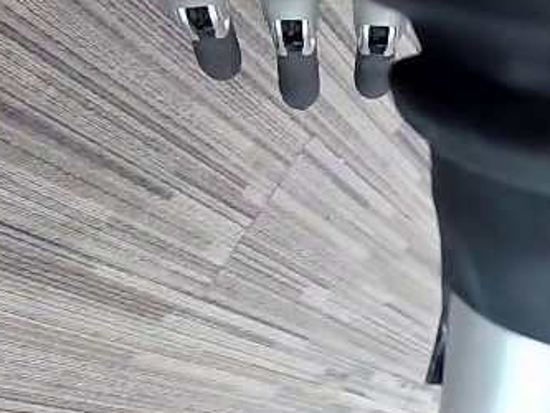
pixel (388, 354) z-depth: 106.6 cm.
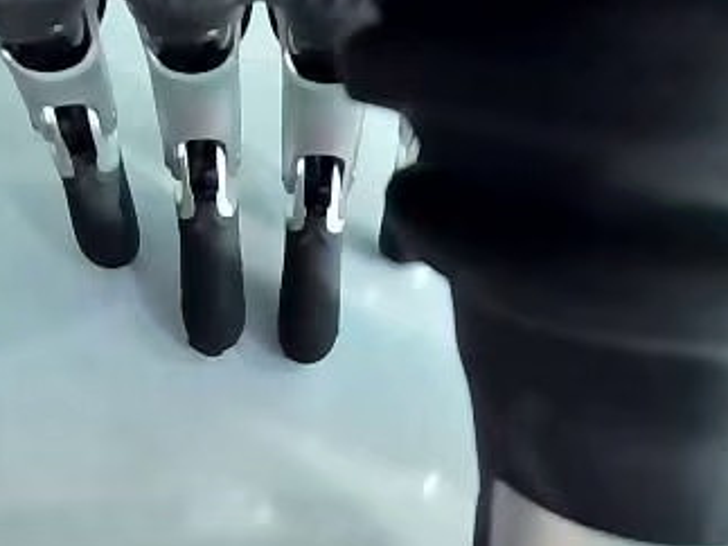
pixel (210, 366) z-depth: 17.1 cm.
